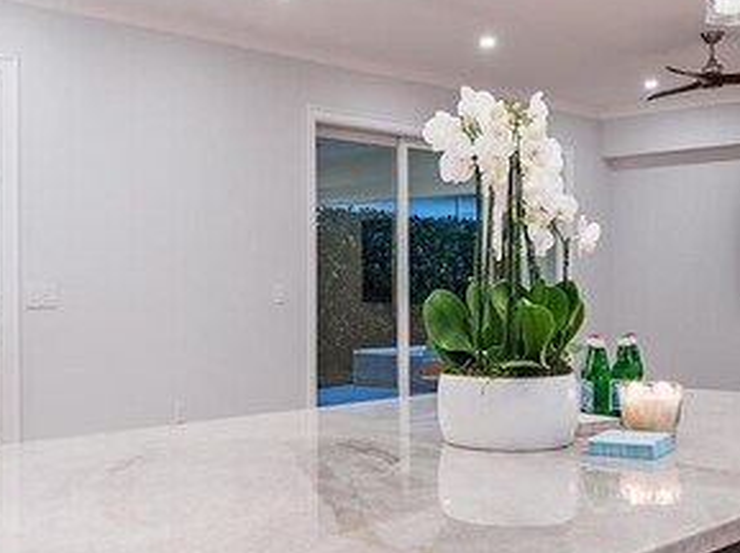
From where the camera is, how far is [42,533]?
1.23 metres

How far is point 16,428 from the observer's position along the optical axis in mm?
5164

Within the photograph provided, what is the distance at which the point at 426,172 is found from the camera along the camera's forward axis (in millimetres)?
7788

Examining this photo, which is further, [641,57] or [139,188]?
[641,57]

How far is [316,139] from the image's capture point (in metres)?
6.87

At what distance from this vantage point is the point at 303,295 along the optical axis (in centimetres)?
668

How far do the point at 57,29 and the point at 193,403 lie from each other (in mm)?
2124

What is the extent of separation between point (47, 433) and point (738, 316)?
18.7ft

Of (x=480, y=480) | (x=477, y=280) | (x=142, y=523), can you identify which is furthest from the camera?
(x=477, y=280)

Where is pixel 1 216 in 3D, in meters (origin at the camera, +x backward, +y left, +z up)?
(-5.15, 1.78, 0.29)

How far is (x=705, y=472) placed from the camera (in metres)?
1.66

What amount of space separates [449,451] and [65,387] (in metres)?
3.94

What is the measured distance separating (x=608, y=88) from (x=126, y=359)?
4412mm

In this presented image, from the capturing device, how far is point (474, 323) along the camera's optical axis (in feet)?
6.04

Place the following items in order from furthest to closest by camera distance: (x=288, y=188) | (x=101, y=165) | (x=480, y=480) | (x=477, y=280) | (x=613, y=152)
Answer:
(x=613, y=152)
(x=288, y=188)
(x=101, y=165)
(x=477, y=280)
(x=480, y=480)

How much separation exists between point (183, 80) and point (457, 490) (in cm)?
483

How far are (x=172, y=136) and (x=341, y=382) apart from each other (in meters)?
2.15

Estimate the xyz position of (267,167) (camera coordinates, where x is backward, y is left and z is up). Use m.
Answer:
(-6.44, 0.61, 0.65)

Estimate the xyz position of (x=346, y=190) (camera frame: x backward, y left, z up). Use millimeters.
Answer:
(-7250, 159, 570)

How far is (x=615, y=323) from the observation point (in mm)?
9456

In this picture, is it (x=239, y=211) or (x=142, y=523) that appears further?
(x=239, y=211)

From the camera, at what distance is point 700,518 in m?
1.34

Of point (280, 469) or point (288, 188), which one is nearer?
point (280, 469)
